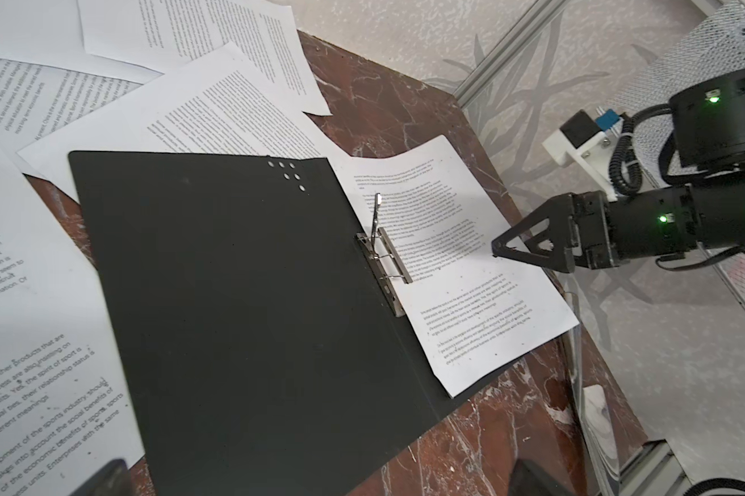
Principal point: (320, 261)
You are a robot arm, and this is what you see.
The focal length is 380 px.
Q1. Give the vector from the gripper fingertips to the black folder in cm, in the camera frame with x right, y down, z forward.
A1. (-2.7, 4.2, 21.3)

